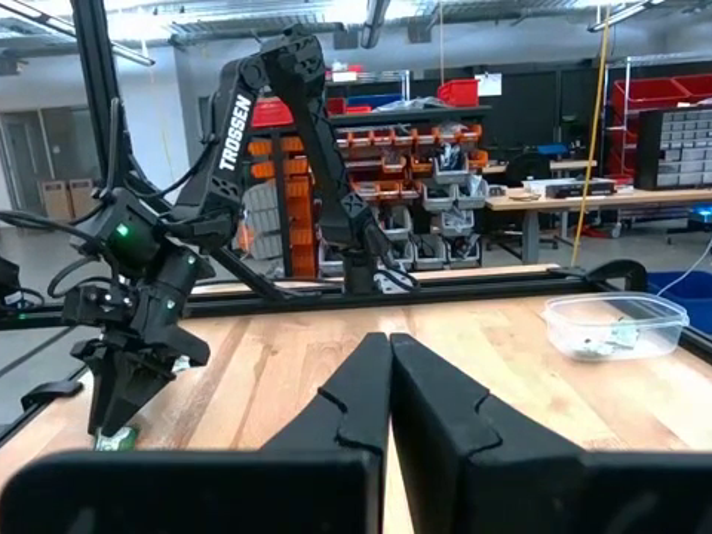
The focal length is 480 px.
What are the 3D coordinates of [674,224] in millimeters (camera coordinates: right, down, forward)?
(2687, -357, 4127)

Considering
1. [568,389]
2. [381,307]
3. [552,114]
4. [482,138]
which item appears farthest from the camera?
[552,114]

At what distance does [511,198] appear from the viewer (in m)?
2.32

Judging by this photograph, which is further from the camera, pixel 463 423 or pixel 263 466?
pixel 463 423

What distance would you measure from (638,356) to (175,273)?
1.697 ft

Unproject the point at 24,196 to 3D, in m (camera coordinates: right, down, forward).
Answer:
(-3.501, -0.743, 4.901)

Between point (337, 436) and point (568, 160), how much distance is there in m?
4.21

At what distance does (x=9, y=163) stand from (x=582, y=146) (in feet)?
18.12

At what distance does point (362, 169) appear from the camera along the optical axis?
2316 mm

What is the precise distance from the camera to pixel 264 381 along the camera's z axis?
53.8 cm

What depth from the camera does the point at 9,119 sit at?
15.658ft

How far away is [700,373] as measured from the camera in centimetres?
49.8

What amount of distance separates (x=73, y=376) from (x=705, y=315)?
2.84 meters

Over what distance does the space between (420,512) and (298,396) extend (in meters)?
0.44

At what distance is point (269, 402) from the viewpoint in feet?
1.62

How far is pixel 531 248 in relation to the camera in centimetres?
250.4

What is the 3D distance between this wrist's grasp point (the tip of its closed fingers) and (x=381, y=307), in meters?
0.65

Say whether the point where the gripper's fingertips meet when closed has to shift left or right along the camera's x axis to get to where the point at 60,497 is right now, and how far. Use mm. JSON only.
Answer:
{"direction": "left", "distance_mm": 28}

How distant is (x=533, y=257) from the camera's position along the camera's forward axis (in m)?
2.55

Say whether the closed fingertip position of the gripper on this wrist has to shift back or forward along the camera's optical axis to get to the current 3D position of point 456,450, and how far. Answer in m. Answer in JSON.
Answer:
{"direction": "back", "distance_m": 0.050}

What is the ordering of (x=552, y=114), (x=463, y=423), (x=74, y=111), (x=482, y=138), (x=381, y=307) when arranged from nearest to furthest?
(x=463, y=423) → (x=381, y=307) → (x=482, y=138) → (x=552, y=114) → (x=74, y=111)

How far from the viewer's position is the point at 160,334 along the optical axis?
0.44 meters

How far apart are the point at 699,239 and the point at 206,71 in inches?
187.21

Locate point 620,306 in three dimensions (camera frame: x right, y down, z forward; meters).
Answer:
(0.349, 0.052, 0.643)

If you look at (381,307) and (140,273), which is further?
(381,307)

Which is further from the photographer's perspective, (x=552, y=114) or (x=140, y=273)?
(x=552, y=114)

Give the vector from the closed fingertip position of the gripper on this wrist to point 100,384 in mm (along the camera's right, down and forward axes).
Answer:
(-248, 92, 331)
